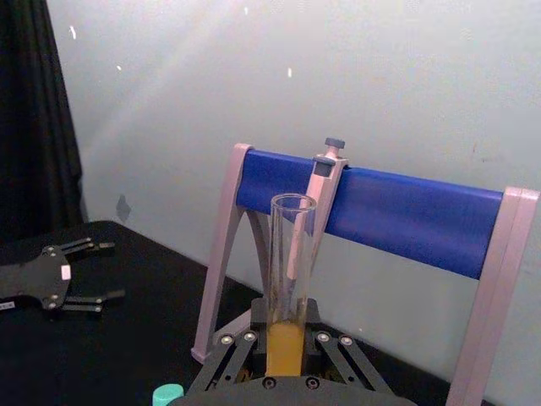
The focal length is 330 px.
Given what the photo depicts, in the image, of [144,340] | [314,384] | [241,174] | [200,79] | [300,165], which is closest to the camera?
[314,384]

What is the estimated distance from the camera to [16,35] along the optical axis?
823mm

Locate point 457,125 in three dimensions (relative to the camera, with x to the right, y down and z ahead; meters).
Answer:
(0.199, -0.082, 0.346)

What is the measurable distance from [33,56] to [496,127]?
99.5 centimetres

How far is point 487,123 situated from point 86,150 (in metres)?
0.896

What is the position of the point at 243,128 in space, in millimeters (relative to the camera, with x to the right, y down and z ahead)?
(-39, -120, 532)

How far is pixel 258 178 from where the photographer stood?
382mm

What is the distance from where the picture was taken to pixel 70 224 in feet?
3.151

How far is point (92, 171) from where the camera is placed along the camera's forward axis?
2.921ft

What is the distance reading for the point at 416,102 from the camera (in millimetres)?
366

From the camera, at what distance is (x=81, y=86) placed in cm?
81.9

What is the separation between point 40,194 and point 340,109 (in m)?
0.897

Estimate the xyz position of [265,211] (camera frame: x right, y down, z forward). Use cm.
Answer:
(-0.3, 1.0, 37.4)

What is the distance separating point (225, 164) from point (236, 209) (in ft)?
0.637

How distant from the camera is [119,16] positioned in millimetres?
666

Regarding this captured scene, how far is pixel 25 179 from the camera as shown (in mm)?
914

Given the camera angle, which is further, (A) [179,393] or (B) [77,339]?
(B) [77,339]

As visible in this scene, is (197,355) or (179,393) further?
(197,355)

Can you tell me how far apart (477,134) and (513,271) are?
16.2 centimetres

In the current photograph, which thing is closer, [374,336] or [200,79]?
[374,336]

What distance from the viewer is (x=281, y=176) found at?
36.2 cm

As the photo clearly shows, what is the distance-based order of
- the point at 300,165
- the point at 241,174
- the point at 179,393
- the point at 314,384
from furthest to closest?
the point at 241,174 → the point at 300,165 → the point at 179,393 → the point at 314,384

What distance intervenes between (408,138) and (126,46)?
59.1 centimetres
